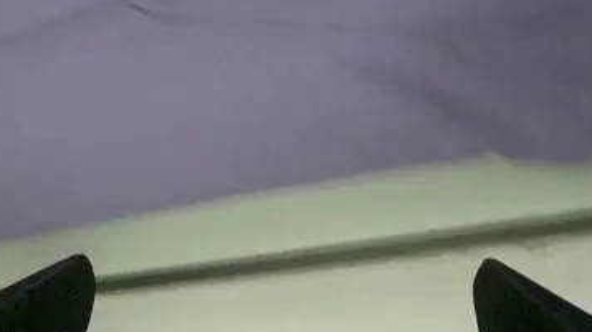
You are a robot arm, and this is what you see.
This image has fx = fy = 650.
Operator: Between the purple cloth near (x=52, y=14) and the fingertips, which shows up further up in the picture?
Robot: The purple cloth near (x=52, y=14).
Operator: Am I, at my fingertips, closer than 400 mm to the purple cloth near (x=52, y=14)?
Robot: Yes.
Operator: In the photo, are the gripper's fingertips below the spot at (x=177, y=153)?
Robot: Yes.
